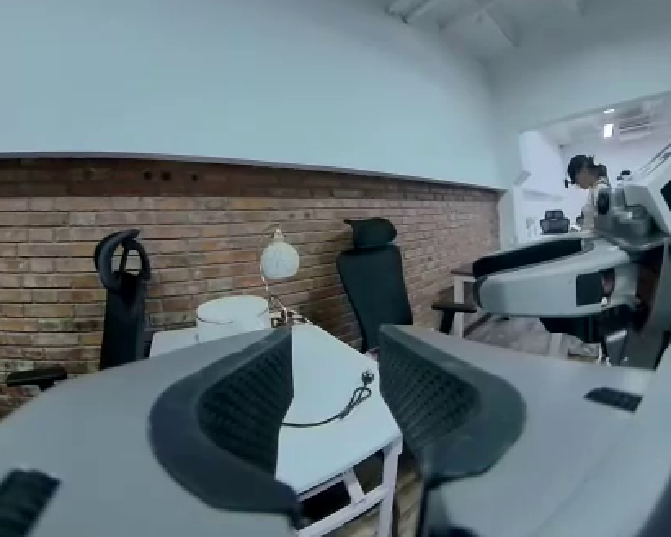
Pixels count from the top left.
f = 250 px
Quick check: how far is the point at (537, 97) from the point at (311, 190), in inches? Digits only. 113.9
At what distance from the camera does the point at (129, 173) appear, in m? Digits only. 0.751
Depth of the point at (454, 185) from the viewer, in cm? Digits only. 194.4
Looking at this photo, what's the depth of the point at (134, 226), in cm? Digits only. 79.8
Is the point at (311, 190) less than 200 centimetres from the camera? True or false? true
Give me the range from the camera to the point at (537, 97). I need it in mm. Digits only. 1854
